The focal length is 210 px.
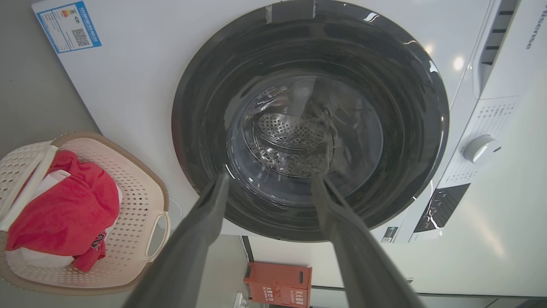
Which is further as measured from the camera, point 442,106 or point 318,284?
point 318,284

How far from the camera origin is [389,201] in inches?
17.22

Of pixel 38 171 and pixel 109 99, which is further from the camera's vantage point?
pixel 109 99

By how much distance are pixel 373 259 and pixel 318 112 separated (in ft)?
1.184

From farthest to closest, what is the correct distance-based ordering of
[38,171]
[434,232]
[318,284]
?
[318,284] → [434,232] → [38,171]

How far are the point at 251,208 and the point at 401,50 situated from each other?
0.435 m

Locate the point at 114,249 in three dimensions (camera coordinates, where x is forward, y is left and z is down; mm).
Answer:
(463, 356, 196)

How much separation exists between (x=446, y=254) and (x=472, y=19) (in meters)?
1.518

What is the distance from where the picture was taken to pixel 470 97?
1.171ft

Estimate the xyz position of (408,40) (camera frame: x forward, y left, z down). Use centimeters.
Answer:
(28.4, -18.8, -16.9)

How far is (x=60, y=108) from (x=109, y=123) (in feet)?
0.281

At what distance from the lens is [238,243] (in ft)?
5.390

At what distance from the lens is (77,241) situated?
364mm

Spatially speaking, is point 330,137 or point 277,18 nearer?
point 277,18

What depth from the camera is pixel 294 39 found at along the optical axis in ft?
0.996

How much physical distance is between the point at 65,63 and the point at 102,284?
1.432 feet

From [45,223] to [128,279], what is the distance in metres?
0.192

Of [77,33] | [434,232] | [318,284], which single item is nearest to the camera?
[77,33]

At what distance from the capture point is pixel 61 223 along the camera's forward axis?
0.338 m

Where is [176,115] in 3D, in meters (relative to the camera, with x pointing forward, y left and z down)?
(0.387, 0.177, -0.087)

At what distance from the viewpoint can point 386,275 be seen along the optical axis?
2.40 inches

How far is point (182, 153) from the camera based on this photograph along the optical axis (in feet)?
1.419

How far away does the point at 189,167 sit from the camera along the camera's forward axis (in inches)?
17.81
